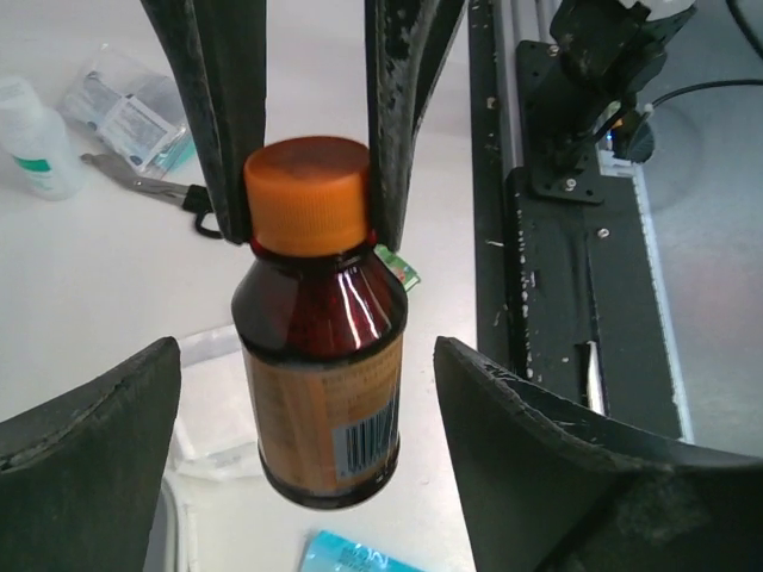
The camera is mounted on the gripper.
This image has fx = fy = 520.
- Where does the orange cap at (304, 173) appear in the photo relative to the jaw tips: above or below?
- above
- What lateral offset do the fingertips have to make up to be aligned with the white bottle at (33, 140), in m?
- left: 0.197 m
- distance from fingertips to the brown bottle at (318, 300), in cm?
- 3.9 cm
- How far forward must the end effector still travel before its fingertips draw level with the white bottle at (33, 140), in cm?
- 23.4 cm
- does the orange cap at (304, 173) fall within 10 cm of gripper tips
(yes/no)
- yes
